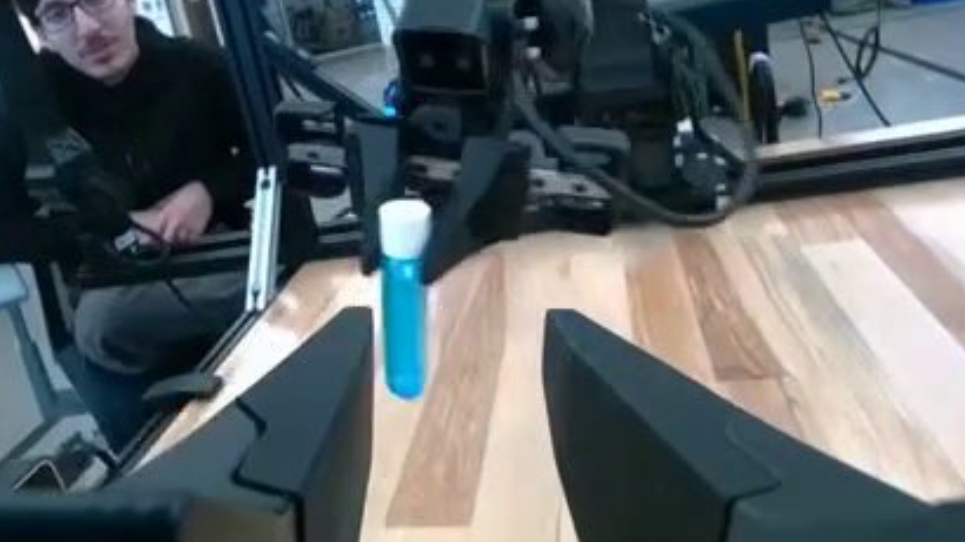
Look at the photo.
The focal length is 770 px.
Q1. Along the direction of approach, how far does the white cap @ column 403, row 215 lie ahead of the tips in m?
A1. 0.215 m.

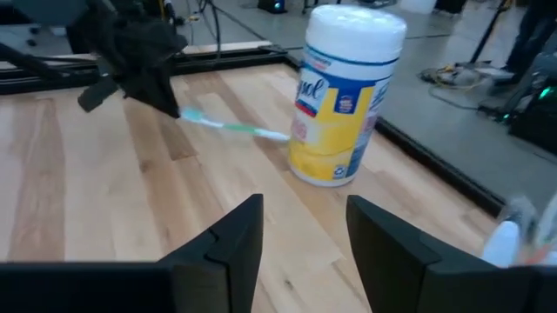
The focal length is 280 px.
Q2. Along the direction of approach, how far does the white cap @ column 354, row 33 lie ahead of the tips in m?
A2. 0.202 m.

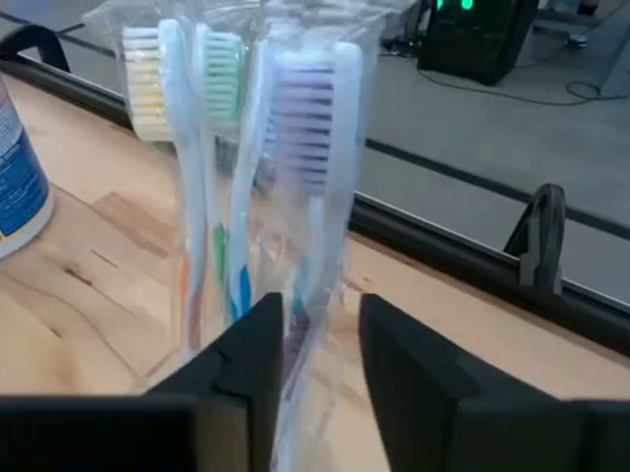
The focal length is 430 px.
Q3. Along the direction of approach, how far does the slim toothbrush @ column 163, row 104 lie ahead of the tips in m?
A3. 0.020 m.

